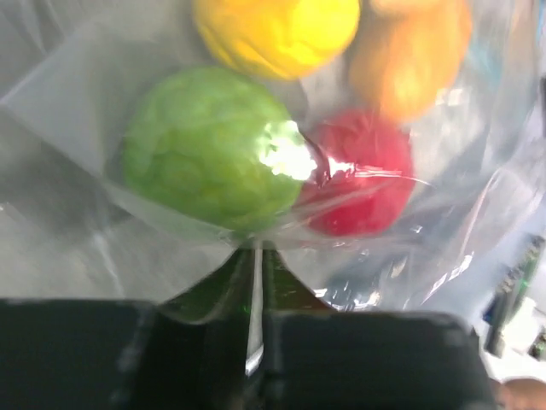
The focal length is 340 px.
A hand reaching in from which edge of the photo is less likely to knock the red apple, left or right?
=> left
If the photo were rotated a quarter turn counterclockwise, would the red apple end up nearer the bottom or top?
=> top
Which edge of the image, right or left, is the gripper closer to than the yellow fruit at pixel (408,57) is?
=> left
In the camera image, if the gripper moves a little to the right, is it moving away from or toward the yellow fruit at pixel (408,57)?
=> toward
